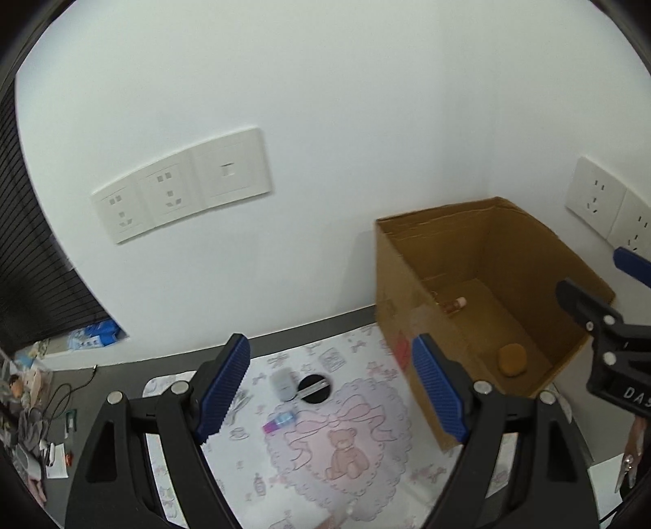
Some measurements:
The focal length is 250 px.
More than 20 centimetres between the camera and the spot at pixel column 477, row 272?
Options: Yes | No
Yes

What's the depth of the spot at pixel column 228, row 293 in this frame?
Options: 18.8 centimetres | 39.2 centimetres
39.2 centimetres

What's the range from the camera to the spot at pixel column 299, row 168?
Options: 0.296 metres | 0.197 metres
0.296 metres

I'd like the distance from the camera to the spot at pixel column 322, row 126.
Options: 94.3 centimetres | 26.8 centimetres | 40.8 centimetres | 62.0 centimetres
26.8 centimetres

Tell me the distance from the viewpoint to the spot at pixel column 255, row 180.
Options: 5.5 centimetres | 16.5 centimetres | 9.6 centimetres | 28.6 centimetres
28.6 centimetres

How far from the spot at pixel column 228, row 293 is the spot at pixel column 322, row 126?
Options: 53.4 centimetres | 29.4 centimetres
29.4 centimetres

